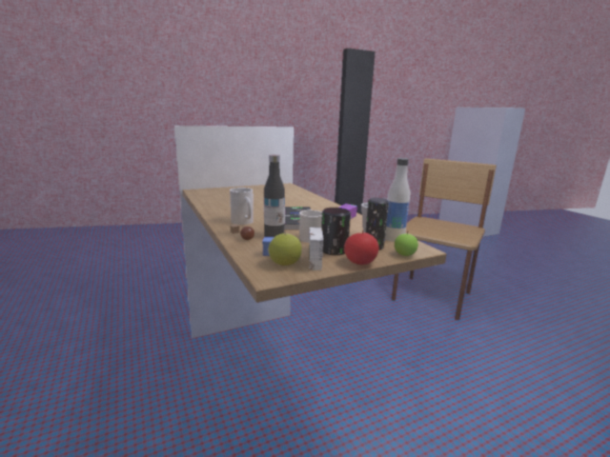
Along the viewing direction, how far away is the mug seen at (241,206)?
Approximately 1.105 m.
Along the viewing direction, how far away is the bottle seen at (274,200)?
Approximately 0.973 m.
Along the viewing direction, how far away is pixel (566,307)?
Approximately 2.233 m.
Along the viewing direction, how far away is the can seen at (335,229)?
Approximately 0.879 m.
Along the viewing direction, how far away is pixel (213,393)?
Approximately 1.469 m.
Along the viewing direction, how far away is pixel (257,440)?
Approximately 1.268 m.
